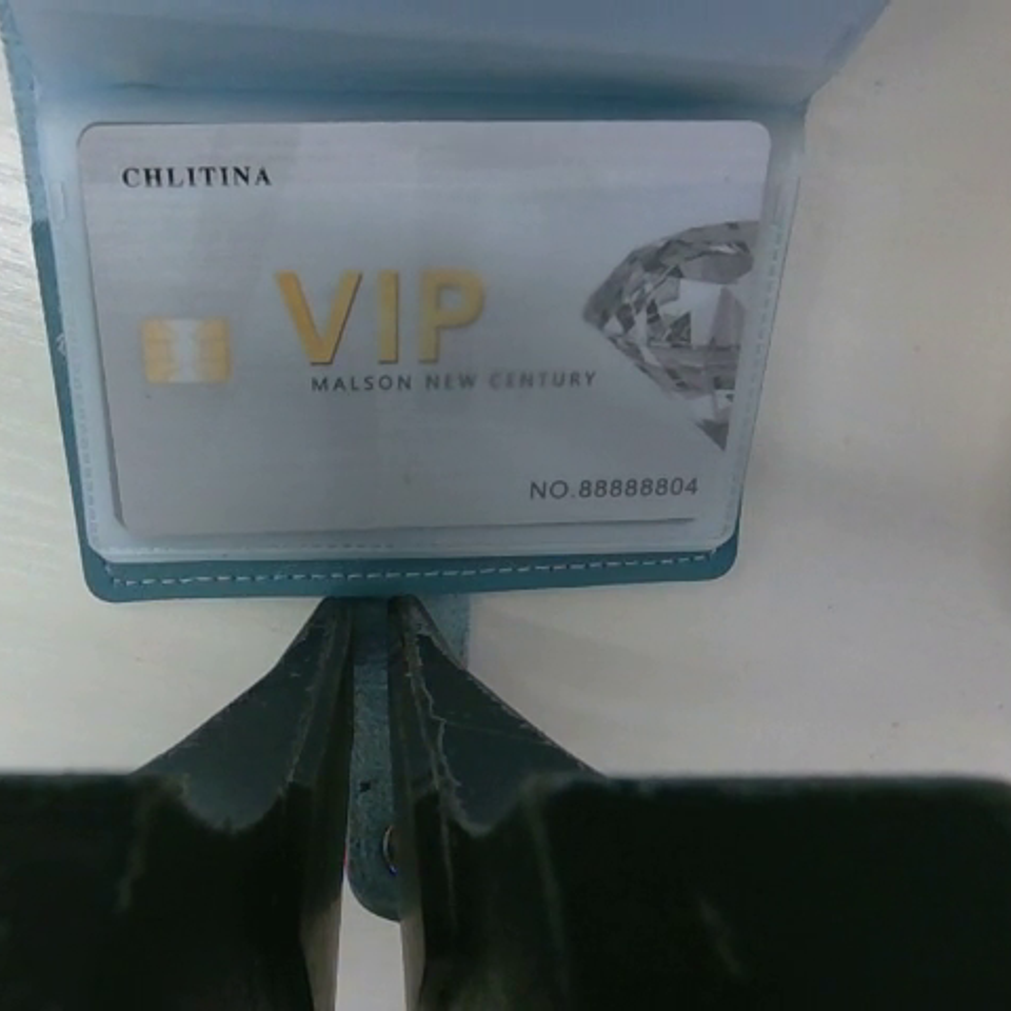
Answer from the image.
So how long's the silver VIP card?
Approx. 8.6 cm

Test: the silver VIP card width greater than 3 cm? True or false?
True

